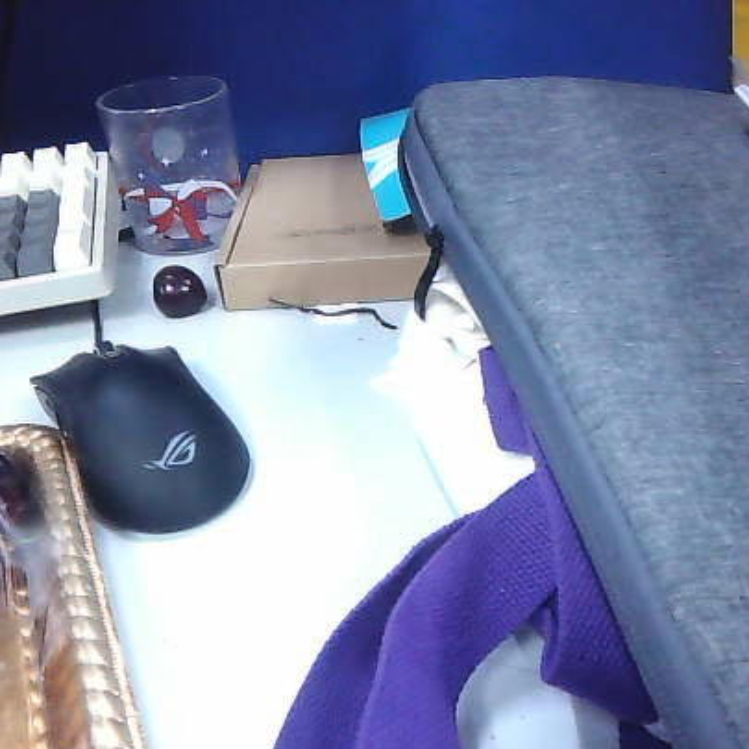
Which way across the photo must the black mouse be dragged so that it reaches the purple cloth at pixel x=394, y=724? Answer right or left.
right
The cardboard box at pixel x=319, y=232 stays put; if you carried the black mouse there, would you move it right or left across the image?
right
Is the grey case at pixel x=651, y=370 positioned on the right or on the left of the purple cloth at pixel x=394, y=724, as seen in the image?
right
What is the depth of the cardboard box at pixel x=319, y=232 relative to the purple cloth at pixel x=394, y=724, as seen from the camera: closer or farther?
farther
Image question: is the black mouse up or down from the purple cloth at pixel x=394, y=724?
up
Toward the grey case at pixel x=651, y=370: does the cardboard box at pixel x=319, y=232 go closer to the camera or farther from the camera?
closer
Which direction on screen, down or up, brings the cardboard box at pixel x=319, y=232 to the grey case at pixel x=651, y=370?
down
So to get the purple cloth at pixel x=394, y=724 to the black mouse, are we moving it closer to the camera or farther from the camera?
farther
